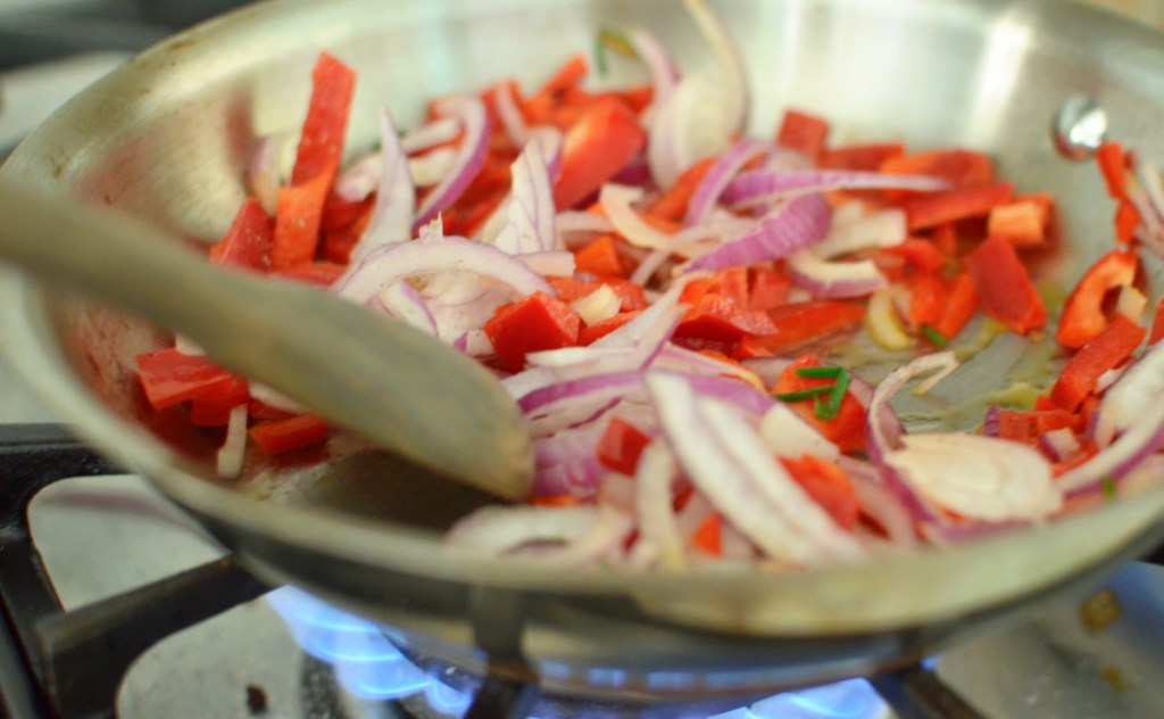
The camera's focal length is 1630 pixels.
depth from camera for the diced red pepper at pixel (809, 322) About 0.394 m from the camera.
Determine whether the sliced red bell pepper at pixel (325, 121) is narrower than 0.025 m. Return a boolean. true
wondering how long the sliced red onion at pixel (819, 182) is Around 0.055 m, longest side.
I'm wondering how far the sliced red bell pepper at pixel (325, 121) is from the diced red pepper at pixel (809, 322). Just about 0.130 m.
